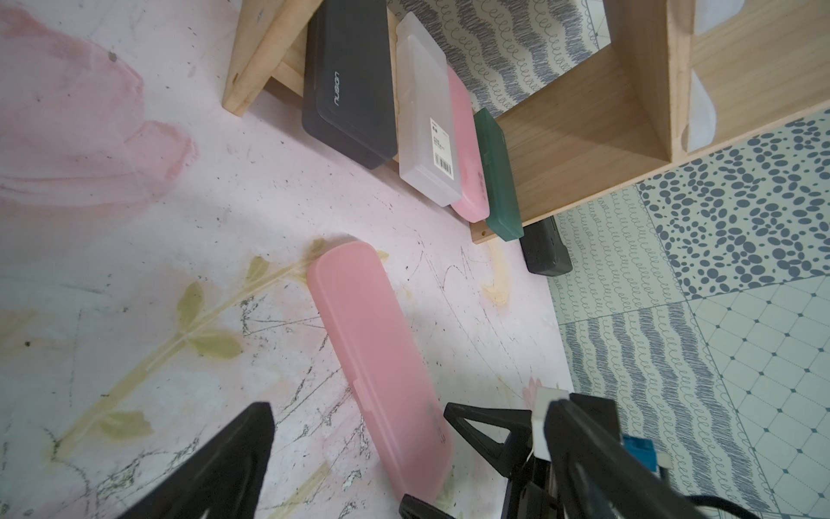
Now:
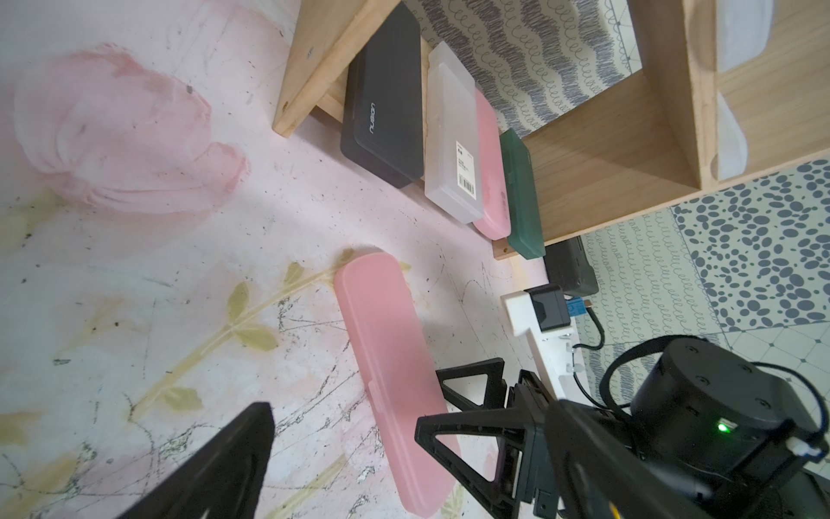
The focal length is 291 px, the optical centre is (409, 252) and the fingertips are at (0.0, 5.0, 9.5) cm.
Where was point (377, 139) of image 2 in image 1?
[343, 113]
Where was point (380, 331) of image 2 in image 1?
[362, 325]
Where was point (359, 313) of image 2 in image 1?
[337, 307]
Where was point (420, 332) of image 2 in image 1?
[404, 323]
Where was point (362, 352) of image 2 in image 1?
[343, 348]
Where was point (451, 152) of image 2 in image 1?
[426, 130]
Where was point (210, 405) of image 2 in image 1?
[162, 427]
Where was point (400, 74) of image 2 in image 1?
[366, 42]
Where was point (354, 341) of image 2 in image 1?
[333, 337]
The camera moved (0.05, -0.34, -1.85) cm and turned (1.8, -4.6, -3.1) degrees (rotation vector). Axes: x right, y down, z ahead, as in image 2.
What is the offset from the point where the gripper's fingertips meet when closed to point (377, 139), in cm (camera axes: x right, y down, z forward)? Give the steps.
Match in image 1: (343, 113)
Lens distortion: small
Corrected for the turn = (343, 113) rotated by (-1.8, 4.6, 3.1) degrees = (375, 123)
Parallax in y = 123 - 139 = -16 px
Pixels from centre = 123 - 252 = -129 px
Depth = (focal length * move down - pixels from centre * move ahead) / parallax = (291 * (-0.34) - (-129) * (-1.85)) / (-16) = (-98.94 - 238.65) / (-16) = -337.59 / (-16) = 21.1 cm
Right of the camera ≈ -2.3 cm
Down from the camera ≈ -7.6 cm
From the fingertips = (right, down, depth) - fingertips = (-2.3, -7.6, 21.1) - (0.0, 5.0, 9.5) = (-2.3, -12.6, 11.6) cm
Between the fingers? no
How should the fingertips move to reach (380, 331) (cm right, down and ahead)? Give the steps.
Match in image 1: (362, 325)
Lens distortion: small
Corrected for the turn = (362, 325) rotated by (-1.8, 4.6, 3.1) degrees = (381, 332)
Parallax in x = 381 - 380 = 1 px, too small to triangulate
Depth by eye ≈ 26.1 cm
Right of the camera ≈ -2.6 cm
Down from the camera ≈ 6.6 cm
From the fingertips = (right, down, depth) - fingertips = (-2.6, 6.6, 26.1) - (0.0, 5.0, 9.5) = (-2.6, 1.6, 16.6) cm
Between the fingers? no
